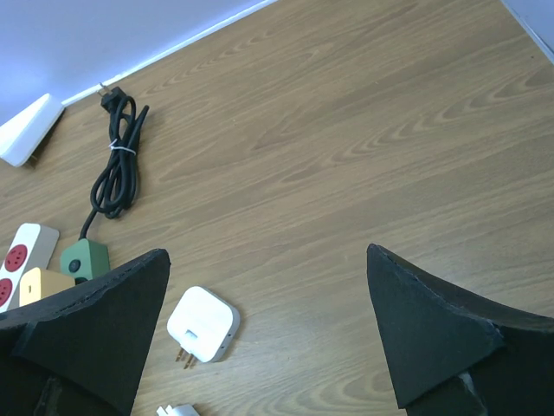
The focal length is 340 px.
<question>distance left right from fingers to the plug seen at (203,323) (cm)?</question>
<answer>6.6 to the left</answer>
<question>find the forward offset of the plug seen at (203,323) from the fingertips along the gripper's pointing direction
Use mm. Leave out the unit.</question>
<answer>45</answer>
